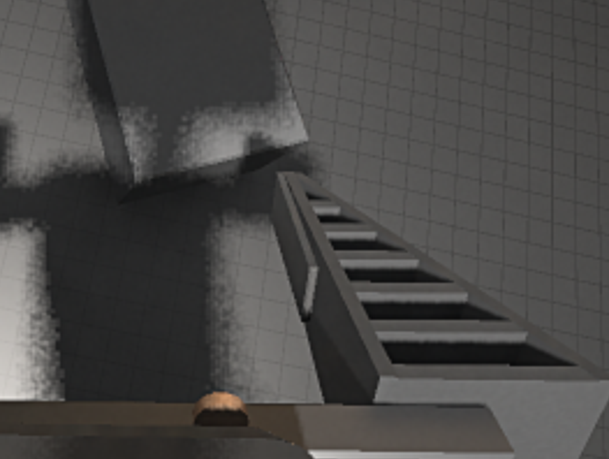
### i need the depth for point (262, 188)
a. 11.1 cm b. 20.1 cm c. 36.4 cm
b

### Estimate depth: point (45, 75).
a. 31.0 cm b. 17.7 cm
b

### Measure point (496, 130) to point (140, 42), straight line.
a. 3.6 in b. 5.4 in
b

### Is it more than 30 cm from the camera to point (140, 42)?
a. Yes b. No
b

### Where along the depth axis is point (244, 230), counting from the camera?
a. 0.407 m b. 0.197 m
b

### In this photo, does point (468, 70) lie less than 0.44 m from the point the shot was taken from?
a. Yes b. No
a

